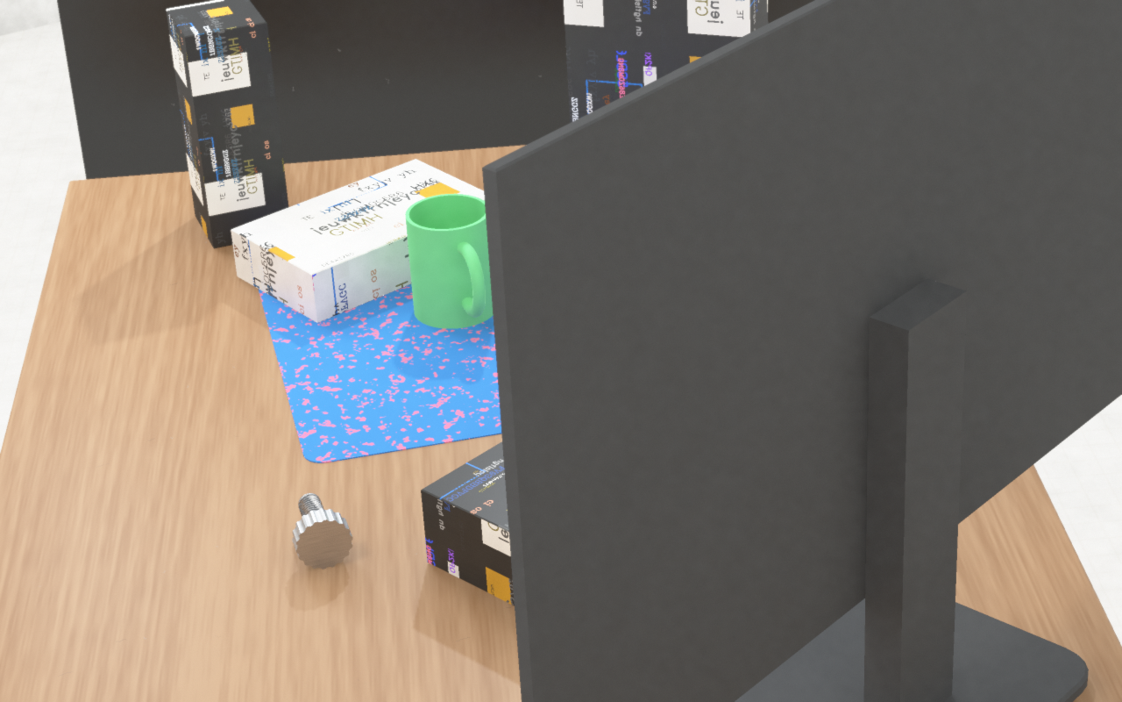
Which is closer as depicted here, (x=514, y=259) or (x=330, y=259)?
(x=514, y=259)

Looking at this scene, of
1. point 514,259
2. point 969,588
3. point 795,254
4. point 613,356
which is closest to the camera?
point 514,259

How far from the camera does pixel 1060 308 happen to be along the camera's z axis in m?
1.412

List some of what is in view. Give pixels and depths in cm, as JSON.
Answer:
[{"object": "box", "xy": [228, 114], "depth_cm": 194.2}, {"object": "mug", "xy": [449, 261], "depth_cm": 181.4}]

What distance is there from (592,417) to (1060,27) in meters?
0.408

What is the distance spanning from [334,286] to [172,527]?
12.34 inches

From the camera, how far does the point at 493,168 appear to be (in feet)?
3.219

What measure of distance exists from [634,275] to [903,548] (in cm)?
30.4

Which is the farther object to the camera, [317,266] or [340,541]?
[317,266]

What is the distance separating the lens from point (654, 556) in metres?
1.155

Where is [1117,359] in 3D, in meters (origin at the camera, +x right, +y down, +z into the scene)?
(0.354, 0.005, 1.493)

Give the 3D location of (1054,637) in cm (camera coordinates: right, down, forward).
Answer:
(30.6, 17.7, 145.3)

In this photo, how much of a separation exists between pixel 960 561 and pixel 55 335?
760mm

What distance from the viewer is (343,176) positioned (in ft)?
6.915

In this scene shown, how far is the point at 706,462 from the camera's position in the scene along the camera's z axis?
1166 millimetres

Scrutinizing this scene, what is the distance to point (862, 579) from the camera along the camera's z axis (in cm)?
132.3

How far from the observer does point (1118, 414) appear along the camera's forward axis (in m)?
3.225

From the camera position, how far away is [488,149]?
2.144m
